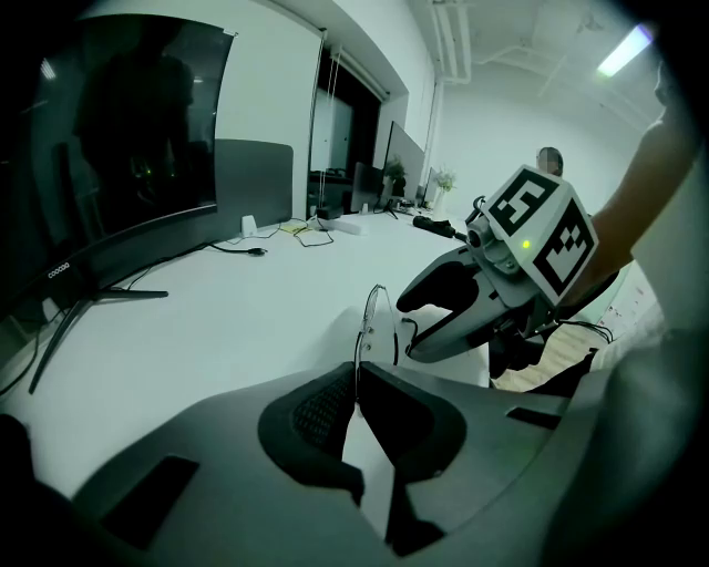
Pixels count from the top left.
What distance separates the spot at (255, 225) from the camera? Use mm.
433 mm
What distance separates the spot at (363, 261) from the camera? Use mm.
377 mm
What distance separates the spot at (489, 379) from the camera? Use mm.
157 mm
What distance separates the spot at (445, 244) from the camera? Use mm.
622 mm
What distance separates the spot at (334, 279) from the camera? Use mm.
302 mm
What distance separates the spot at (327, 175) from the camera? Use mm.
1081 mm
